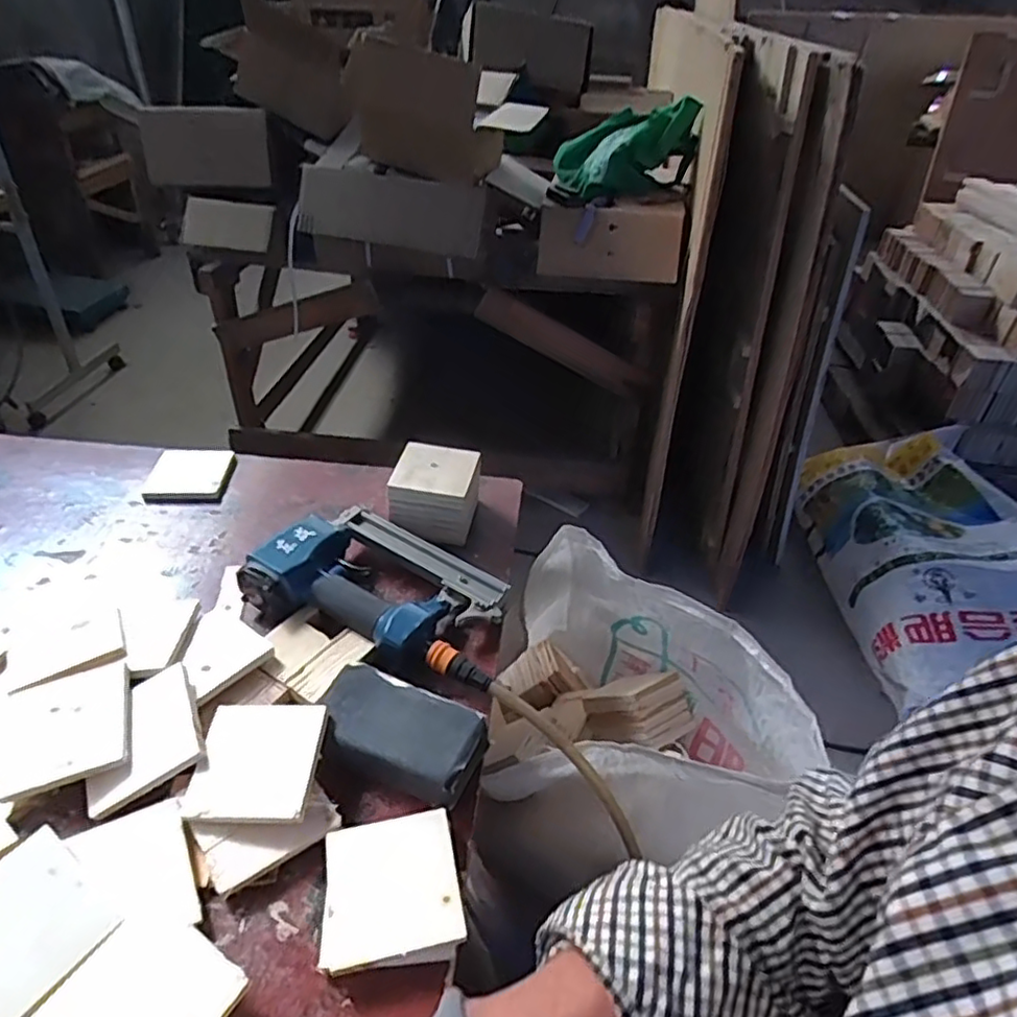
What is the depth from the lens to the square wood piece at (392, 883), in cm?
47.3
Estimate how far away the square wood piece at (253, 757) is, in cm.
52.4
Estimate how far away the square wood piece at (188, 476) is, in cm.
84.3
